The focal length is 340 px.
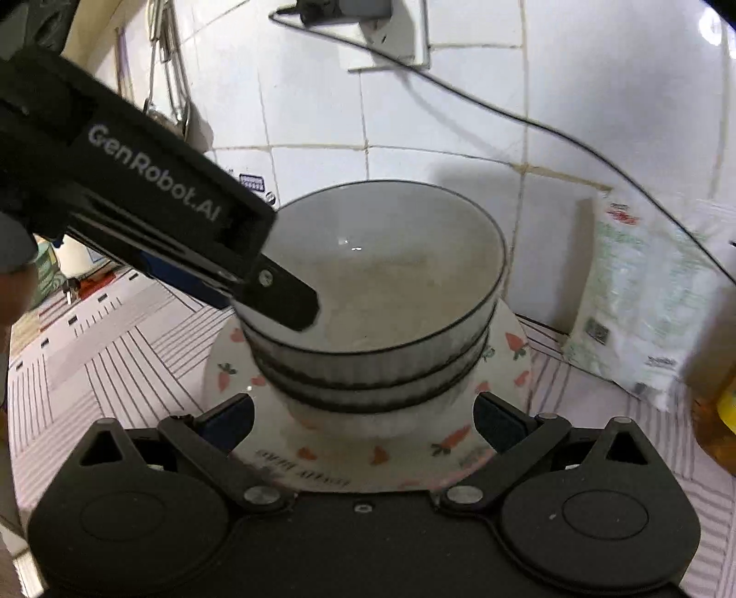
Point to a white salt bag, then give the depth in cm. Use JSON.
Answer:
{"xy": [644, 295], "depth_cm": 17.4}

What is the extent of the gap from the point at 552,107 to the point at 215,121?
0.477 m

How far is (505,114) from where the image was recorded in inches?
8.22

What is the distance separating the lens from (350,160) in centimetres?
33.7

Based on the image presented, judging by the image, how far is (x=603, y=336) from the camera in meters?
0.217

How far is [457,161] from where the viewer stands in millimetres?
263

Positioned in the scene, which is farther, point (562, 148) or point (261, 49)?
point (261, 49)

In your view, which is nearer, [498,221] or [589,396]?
[589,396]

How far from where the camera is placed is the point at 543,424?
82 millimetres

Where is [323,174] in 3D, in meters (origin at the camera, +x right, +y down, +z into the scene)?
(-0.044, -0.171, 0.373)

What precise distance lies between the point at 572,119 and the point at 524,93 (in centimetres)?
4.1

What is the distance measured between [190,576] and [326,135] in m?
0.384

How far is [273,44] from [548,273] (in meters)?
0.380

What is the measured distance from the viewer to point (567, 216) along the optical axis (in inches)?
8.87

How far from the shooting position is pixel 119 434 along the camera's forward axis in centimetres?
6.9

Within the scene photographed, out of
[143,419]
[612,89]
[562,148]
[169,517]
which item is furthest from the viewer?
[143,419]

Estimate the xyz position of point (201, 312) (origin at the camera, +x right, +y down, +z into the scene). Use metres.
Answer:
(-0.165, -0.008, 0.327)

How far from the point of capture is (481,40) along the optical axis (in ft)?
0.581
